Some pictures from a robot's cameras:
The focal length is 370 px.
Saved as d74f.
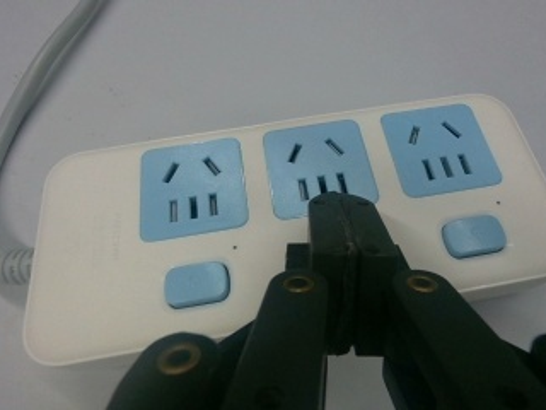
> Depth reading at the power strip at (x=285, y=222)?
about 11.5 cm
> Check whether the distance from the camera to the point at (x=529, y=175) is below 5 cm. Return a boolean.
false
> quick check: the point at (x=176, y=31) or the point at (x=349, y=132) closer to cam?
the point at (x=349, y=132)
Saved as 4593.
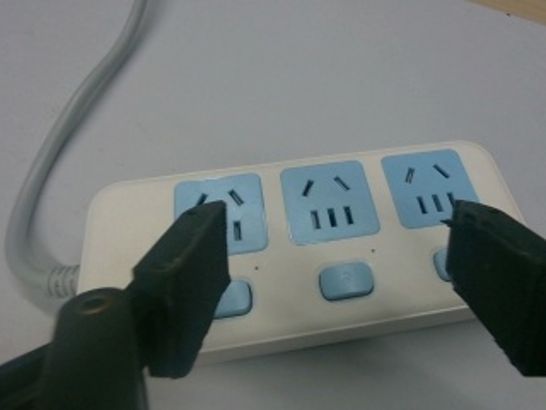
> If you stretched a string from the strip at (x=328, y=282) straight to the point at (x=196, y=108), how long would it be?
about 13.4 cm
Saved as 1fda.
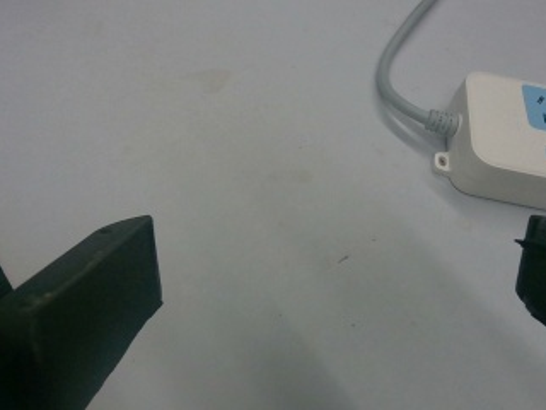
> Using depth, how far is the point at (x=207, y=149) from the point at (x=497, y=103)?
about 16.3 cm
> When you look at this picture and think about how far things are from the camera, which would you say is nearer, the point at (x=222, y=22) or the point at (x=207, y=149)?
the point at (x=207, y=149)
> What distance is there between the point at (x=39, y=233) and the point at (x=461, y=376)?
about 19.9 cm
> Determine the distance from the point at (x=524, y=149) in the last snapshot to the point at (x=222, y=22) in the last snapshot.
about 20.8 cm
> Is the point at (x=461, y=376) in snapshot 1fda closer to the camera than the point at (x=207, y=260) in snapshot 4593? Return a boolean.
false
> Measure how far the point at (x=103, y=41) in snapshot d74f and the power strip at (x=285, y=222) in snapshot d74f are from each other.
about 15.9 cm
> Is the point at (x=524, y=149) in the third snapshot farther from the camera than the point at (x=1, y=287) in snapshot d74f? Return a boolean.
true
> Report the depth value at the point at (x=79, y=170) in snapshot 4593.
about 19.5 cm
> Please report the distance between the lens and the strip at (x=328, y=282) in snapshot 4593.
about 12.6 cm
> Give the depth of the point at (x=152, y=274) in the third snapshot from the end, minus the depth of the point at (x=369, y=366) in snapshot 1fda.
-4.2 cm
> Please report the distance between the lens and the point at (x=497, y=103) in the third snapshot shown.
about 19.5 cm
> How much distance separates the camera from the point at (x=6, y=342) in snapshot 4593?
about 15.4 cm
